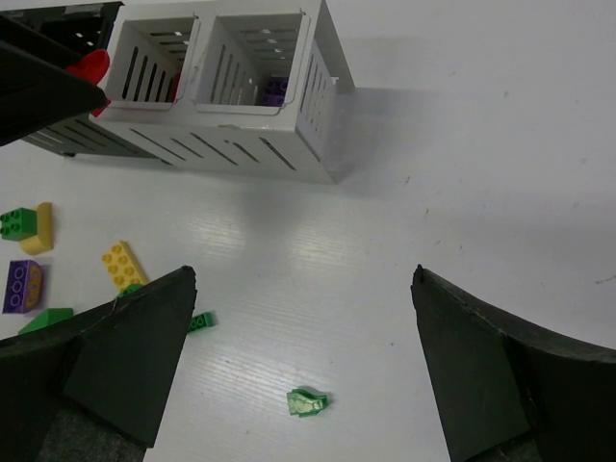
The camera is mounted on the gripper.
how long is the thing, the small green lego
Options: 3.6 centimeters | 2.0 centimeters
3.6 centimeters
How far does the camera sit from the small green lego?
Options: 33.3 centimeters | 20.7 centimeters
33.3 centimeters
